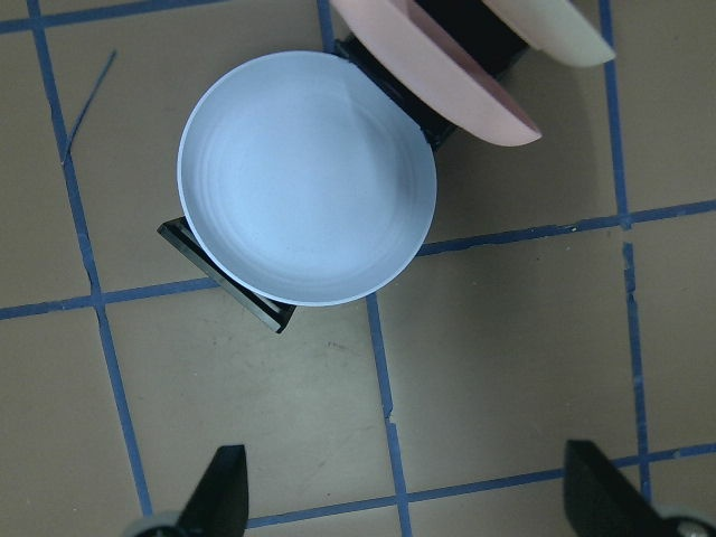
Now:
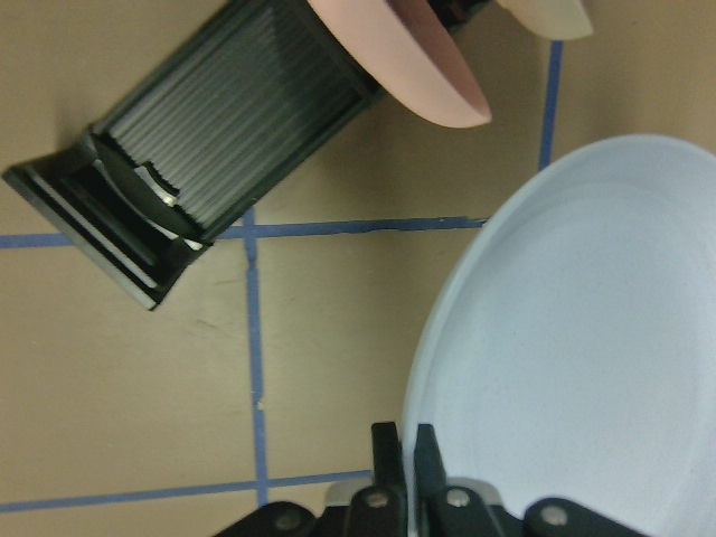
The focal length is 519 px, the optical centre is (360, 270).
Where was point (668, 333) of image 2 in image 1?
out of view
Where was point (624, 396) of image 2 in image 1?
out of view
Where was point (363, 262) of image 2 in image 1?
[466, 276]
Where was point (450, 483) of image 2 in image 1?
on the gripper
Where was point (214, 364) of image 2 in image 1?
[346, 382]
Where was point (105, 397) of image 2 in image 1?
[257, 421]
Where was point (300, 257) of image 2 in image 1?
[411, 278]
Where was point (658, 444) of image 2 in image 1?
out of view
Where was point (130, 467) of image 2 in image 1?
[280, 486]
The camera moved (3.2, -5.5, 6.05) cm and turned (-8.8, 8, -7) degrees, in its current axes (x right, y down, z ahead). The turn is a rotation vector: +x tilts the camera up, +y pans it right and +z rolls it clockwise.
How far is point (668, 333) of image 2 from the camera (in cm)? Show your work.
In image 1: out of view, so can't triangulate
Depth ≈ 21.1 cm
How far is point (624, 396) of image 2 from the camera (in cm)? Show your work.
In image 1: out of view, so can't triangulate
Depth ≈ 21.0 cm
